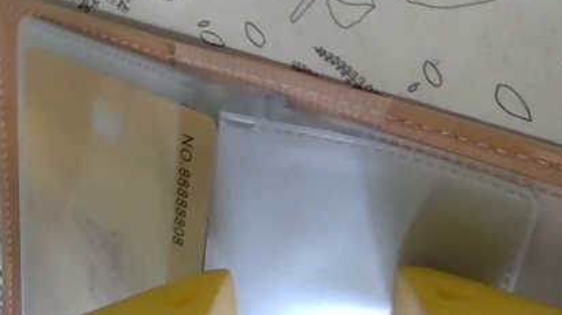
The side offset from the fingertips to the tan credit card located at [115, 158] works out to 42 mm left.
The tan credit card located at [115, 158] lies ahead of the gripper tips, along the gripper axis, by 28 mm.
